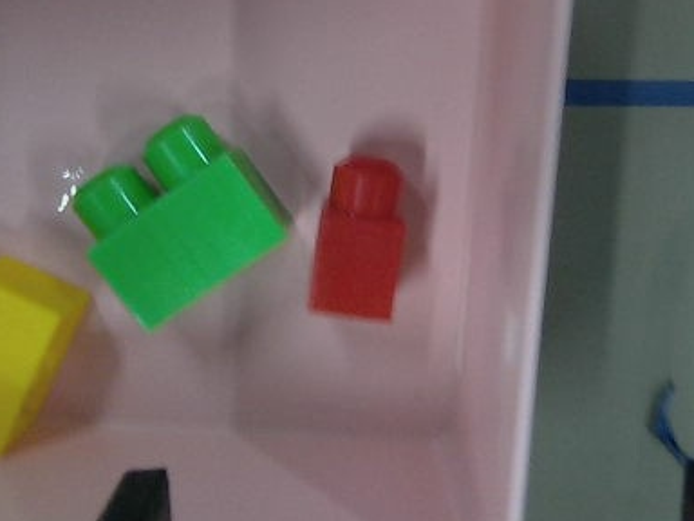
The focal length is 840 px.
The red block — how far ahead of the fingertips along the approach axis?
1) 0.06 metres 2) 0.10 metres 3) 0.15 metres 4) 0.23 metres
Answer: 3
Operator question: how far should I jog the arm left/right and up/down to center on the red block? A rough figure will do.
Answer: 0.01 metres to the left / 0.02 metres up
